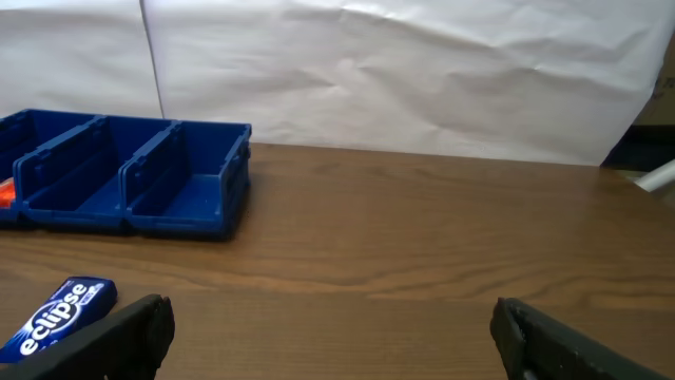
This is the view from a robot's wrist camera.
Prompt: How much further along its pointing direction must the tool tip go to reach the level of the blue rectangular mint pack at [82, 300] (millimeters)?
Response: I'd say 119mm.

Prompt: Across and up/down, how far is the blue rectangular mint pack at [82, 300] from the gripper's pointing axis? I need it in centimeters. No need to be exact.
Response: Go 20cm to the left and 13cm down.

